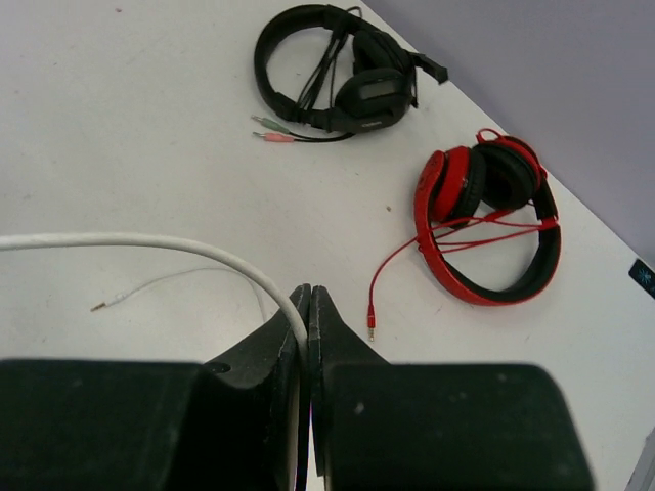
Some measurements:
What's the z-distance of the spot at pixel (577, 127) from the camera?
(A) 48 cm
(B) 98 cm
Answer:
A
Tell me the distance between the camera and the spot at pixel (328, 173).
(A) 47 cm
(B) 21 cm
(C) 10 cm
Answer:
A
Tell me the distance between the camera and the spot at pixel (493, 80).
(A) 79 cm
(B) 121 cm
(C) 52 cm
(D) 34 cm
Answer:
C
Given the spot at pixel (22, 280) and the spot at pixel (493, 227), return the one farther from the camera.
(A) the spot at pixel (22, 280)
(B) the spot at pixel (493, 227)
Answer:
B
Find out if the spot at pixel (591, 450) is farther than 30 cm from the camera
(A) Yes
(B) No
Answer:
A
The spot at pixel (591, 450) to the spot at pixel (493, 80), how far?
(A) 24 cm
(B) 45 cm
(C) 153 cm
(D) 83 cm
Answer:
B
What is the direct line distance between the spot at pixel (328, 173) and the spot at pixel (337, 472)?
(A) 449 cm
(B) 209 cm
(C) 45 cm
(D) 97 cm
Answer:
C
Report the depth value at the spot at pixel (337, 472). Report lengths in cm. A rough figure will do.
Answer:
3 cm
